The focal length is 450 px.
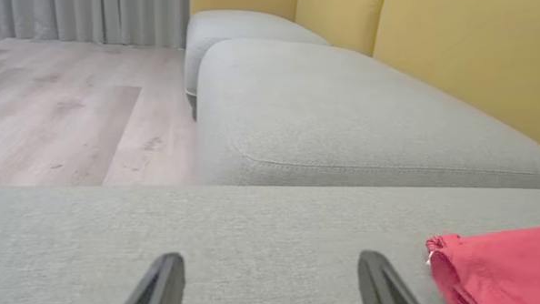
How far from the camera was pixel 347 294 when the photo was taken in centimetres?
24.0

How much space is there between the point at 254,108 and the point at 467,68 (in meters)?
0.591

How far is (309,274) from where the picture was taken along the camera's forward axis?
0.841 ft

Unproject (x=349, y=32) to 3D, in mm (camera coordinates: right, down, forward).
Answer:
(306, -453, 1812)

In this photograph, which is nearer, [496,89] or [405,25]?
[496,89]

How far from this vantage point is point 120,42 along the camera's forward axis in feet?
11.301

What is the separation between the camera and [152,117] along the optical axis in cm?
180.8

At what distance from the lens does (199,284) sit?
24.0 cm

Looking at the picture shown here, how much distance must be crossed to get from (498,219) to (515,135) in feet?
1.527

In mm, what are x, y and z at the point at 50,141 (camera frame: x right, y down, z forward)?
(-720, -34, 1472)

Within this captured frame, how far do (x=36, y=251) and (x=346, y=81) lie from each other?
73.9cm

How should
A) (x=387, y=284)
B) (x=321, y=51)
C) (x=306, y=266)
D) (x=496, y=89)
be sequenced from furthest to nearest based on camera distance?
(x=321, y=51) → (x=496, y=89) → (x=306, y=266) → (x=387, y=284)

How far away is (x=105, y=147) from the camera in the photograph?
1459 millimetres

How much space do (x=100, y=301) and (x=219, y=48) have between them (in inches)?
47.73

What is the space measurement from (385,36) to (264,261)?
55.14 inches

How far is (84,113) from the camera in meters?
1.789

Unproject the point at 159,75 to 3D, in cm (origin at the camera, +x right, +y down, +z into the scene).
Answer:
(-61.4, -41.9, 257.2)

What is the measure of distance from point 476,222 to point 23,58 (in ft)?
9.283

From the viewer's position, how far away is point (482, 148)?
65.8 centimetres

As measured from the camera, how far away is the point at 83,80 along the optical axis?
89.60 inches

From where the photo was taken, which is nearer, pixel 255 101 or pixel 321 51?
pixel 255 101

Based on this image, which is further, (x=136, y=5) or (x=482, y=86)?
(x=136, y=5)

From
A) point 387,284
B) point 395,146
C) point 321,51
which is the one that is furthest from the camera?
point 321,51
